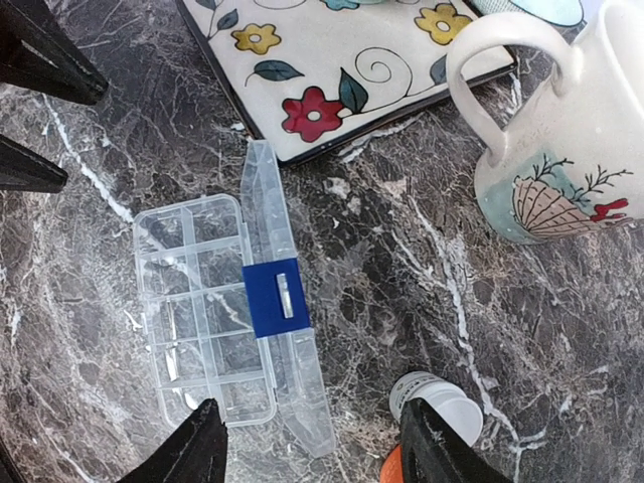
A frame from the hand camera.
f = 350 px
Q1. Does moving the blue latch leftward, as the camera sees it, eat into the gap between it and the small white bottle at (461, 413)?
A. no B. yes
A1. A

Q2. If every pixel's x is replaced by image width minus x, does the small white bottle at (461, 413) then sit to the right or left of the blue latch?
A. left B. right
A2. A

